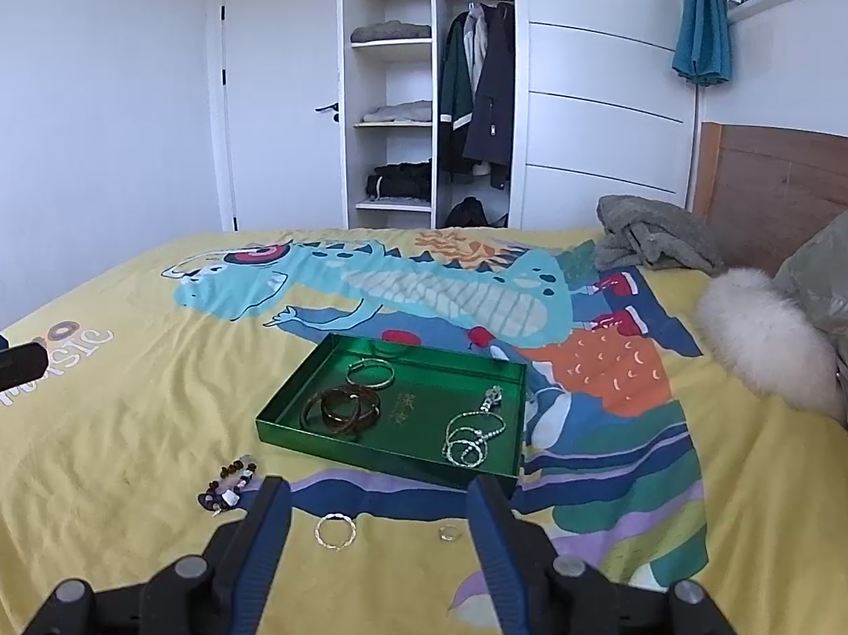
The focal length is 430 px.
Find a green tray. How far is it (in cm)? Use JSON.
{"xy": [438, 384], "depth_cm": 59.1}
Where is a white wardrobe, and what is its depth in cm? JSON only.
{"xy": [603, 114], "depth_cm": 123.3}
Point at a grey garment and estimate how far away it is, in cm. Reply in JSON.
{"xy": [647, 234], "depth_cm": 75.3}
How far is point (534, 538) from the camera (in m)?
0.09
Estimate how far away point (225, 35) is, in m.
1.92
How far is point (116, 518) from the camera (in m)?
0.39
